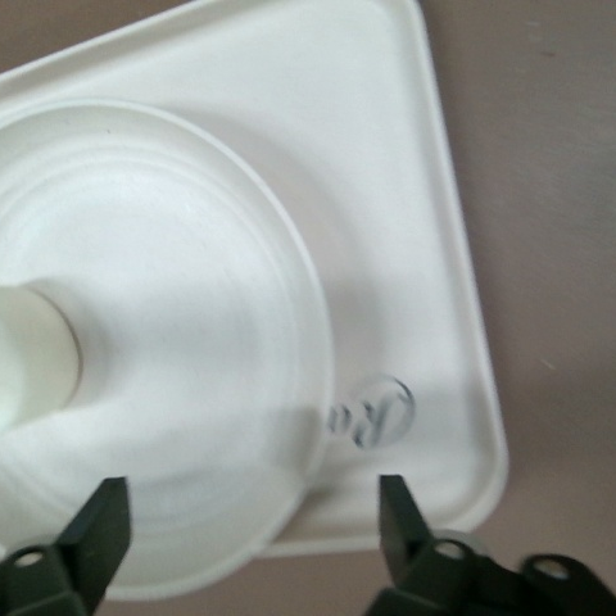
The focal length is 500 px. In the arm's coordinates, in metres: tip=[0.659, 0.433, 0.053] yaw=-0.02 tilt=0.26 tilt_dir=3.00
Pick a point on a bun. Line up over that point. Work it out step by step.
Bun: at (0, 353)
Going straight down, the gripper lands at: (287, 444)
Offset right in the image ≈ -0.113 m
Offset up in the image ≈ 0.040 m
Image right, in the arm's axes = (cos(yaw), sin(yaw)) = (cos(-0.02), sin(-0.02)) = (1.000, -0.020)
Image up, in the arm's axes = (-sin(yaw), cos(yaw)) = (0.020, 1.000)
Move = offset right · image right + offset up · image up = -0.113 · (1.000, -0.020) + 0.040 · (0.020, 1.000) = (-0.112, 0.042) m
Goal = tip + move = (0.659, 0.433) + (-0.112, 0.042) = (0.547, 0.475) m
Distance to move = √((-0.112)² + 0.042²) = 0.120 m
Lined up before moving (within 0.02 m)? 0.120 ≥ 0.02, so no
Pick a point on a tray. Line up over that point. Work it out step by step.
Tray: at (436, 321)
Going straight down, the gripper lands at: (287, 444)
Offset right in the image ≈ 0.059 m
Offset up in the image ≈ 0.052 m
Image right, in the arm's axes = (cos(yaw), sin(yaw)) = (cos(-0.02), sin(-0.02)) = (1.000, -0.020)
Image up, in the arm's axes = (-sin(yaw), cos(yaw)) = (0.020, 1.000)
Move = offset right · image right + offset up · image up = 0.059 · (1.000, -0.020) + 0.052 · (0.020, 1.000) = (0.060, 0.051) m
Goal = tip + move = (0.659, 0.433) + (0.060, 0.051) = (0.719, 0.484) m
Distance to move = √(0.060² + 0.051²) = 0.079 m
Lined up before moving (within 0.02 m)? 0.079 ≥ 0.02, so no
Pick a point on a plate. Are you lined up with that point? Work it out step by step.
Plate: at (194, 321)
Going straight down, the gripper lands at: (287, 444)
Offset right in the image ≈ -0.040 m
Offset up in the image ≈ 0.051 m
Image right, in the arm's axes = (cos(yaw), sin(yaw)) = (cos(-0.02), sin(-0.02)) = (1.000, -0.020)
Image up, in the arm's axes = (-sin(yaw), cos(yaw)) = (0.020, 1.000)
Move = offset right · image right + offset up · image up = -0.040 · (1.000, -0.020) + 0.051 · (0.020, 1.000) = (-0.039, 0.052) m
Goal = tip + move = (0.659, 0.433) + (-0.039, 0.052) = (0.620, 0.485) m
Distance to move = √((-0.039)² + 0.052²) = 0.065 m
Lined up (within 0.02 m)? 0.065 ≥ 0.02, so no
